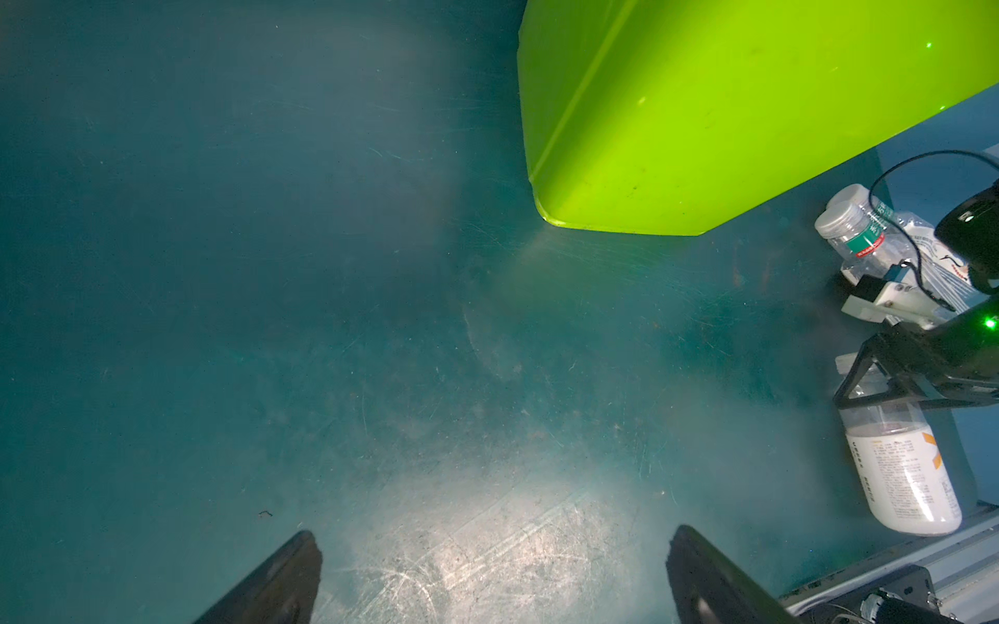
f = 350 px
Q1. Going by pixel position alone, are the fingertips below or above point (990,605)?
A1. The fingertips appear above point (990,605) in the camera image.

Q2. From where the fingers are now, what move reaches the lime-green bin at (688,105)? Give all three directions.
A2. Move the gripper 0.118 m right, 0.110 m up and 0.178 m forward.

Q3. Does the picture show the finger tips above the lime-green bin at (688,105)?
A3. No.

